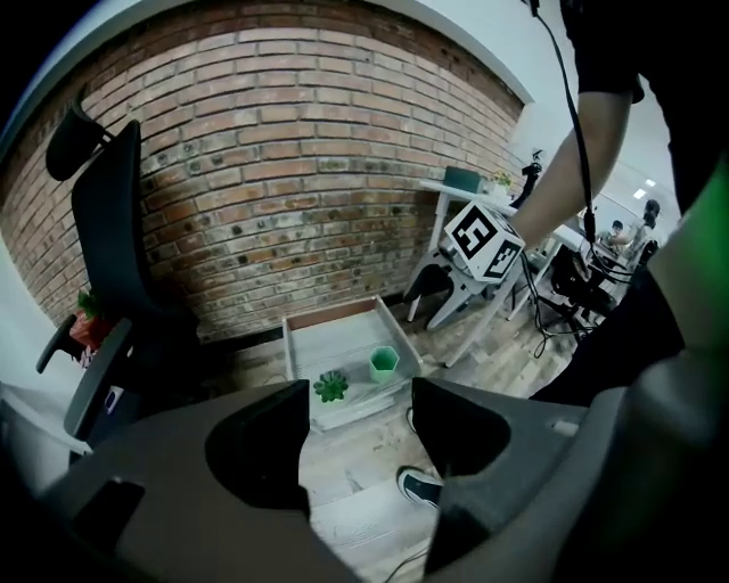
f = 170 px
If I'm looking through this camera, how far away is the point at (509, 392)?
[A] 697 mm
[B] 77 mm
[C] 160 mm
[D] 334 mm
[A] 697 mm
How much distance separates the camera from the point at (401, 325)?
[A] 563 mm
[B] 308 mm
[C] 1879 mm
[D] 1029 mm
[D] 1029 mm
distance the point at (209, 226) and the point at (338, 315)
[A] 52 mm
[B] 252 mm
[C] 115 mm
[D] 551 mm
[D] 551 mm
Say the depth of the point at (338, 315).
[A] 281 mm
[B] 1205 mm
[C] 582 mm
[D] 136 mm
[C] 582 mm
